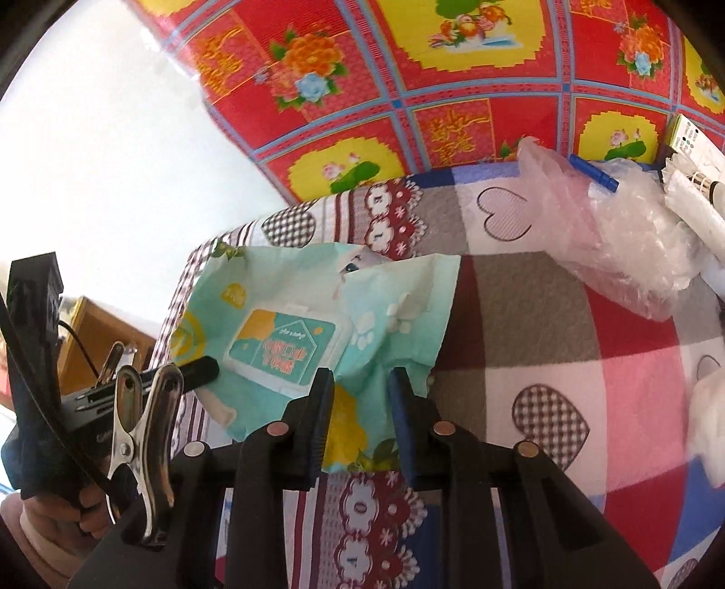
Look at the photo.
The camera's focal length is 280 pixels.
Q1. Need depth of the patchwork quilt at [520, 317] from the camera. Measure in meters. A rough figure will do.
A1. 0.15 m

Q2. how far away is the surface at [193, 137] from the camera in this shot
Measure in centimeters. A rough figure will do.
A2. 20 cm

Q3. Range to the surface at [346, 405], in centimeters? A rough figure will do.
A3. 13 cm

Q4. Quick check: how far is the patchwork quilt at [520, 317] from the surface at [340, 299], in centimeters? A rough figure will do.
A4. 11 cm

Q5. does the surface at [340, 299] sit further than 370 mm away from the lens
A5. no

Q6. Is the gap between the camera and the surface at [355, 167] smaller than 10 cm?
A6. no

